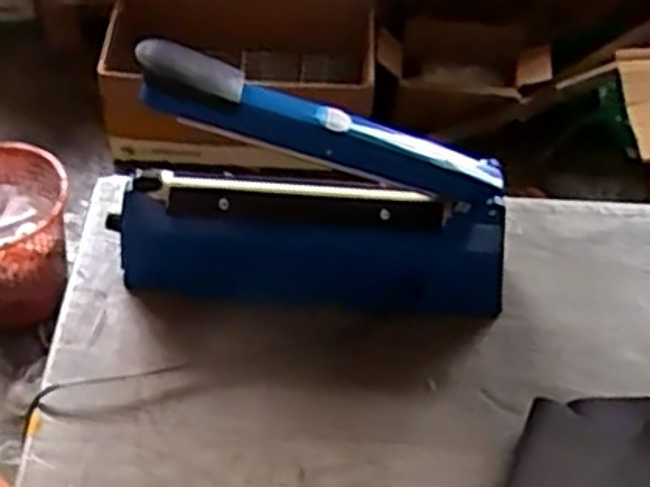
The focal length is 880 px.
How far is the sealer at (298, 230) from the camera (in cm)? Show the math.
Edge pixels: (131, 173), (505, 215)
Physical span: about 27.4 cm
Span in the image = sqrt((505 - 131)^2 + (215 - 173)^2) = 376 px
Distance from the camera = focal length * physical span / span in the image = 880 * 27.4 / 376 = 64.1 cm
